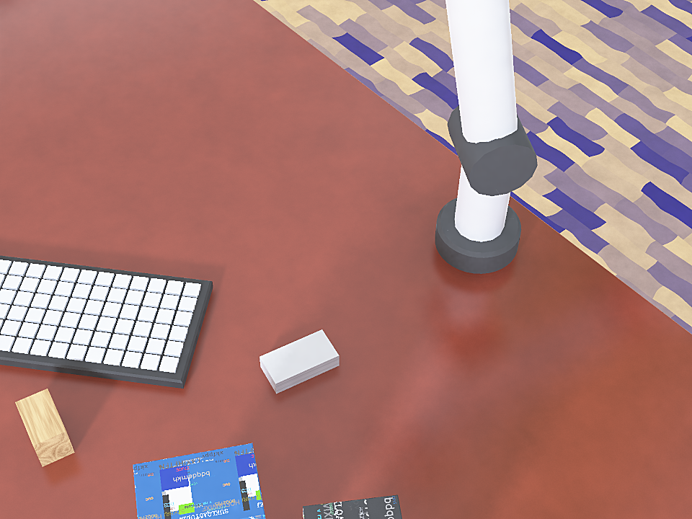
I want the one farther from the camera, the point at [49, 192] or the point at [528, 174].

The point at [49, 192].

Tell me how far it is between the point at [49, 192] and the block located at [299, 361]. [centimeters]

38.7 centimeters.

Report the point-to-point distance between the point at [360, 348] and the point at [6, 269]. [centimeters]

38.9 centimeters.

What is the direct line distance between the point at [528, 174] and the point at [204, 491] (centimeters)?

46.1 centimeters.

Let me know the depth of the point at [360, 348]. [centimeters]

107.9 centimeters.

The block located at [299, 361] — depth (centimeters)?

104.6 centimeters.

